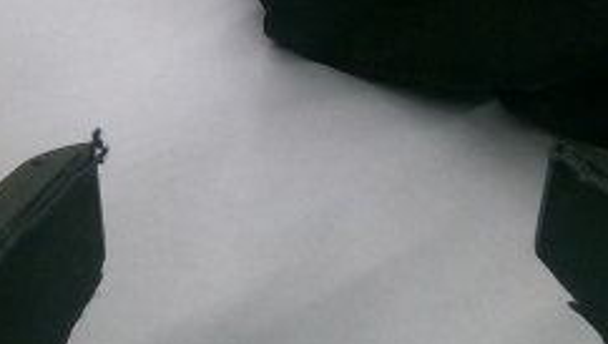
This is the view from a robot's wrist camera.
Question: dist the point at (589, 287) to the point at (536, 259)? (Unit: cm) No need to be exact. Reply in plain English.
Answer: Around 7cm.

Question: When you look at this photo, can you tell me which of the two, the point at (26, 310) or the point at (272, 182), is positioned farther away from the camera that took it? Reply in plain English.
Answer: The point at (272, 182), it's more distant.

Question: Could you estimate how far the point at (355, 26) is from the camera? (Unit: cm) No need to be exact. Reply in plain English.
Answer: Looks like 18cm.

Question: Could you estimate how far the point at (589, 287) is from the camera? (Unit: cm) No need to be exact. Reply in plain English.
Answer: Around 9cm.

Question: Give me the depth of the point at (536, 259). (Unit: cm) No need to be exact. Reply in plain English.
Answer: I'd say 15cm.

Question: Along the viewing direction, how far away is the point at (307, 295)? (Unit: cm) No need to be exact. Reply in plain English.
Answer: Around 14cm.

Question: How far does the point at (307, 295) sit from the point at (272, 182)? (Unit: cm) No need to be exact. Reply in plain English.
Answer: Approximately 4cm.

